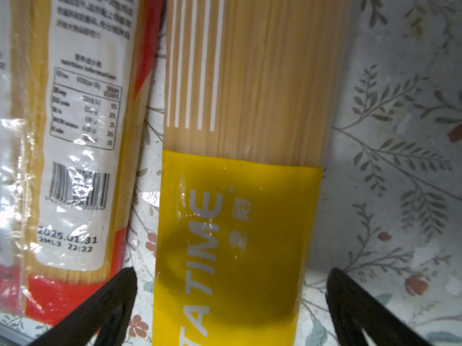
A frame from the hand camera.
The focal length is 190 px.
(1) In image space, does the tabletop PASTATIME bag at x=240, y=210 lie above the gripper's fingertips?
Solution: Yes
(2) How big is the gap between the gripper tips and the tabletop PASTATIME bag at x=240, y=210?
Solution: Roughly 3.5 cm
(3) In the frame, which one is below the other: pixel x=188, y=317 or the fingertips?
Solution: Pixel x=188, y=317
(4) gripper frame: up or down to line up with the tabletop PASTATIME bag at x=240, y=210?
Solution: Up
